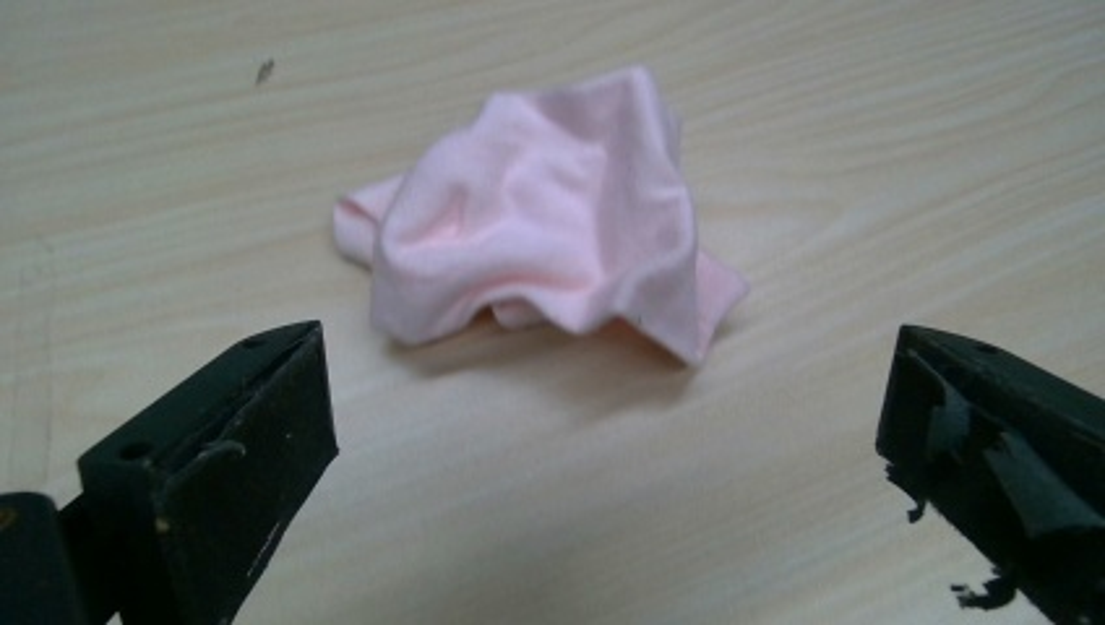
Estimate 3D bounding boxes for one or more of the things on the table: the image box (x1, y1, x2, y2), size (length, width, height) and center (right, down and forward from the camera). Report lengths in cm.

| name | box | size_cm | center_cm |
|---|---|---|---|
| pink cloth | [334, 68, 748, 365] | [12.8, 6.7, 5.0] | [-0.6, -2.6, 16.5] |

